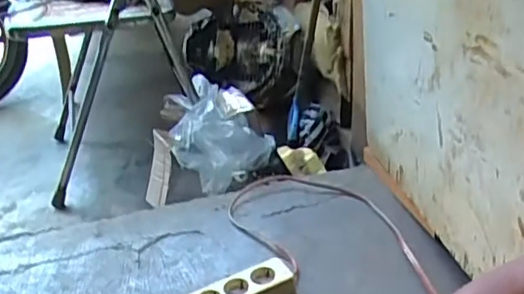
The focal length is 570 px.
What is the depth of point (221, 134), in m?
1.30
